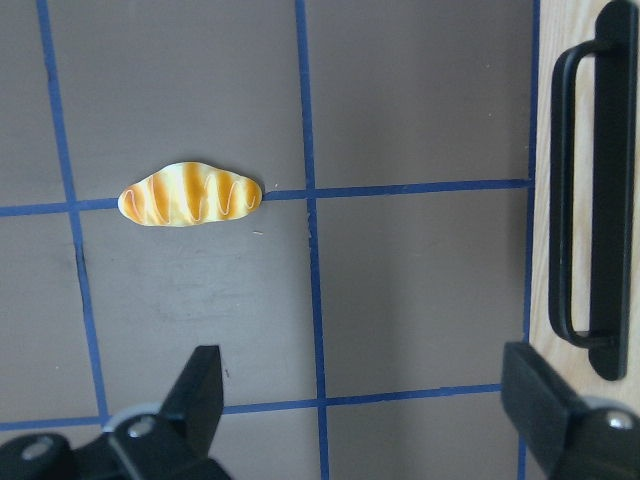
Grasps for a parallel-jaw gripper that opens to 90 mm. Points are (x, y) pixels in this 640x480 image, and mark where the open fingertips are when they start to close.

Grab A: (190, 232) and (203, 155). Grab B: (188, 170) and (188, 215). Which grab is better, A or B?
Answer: A

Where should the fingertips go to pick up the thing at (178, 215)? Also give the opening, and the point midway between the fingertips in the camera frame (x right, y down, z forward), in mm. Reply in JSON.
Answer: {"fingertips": [[184, 151], [200, 232]], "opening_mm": 83, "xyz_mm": [-136, -46, 470]}

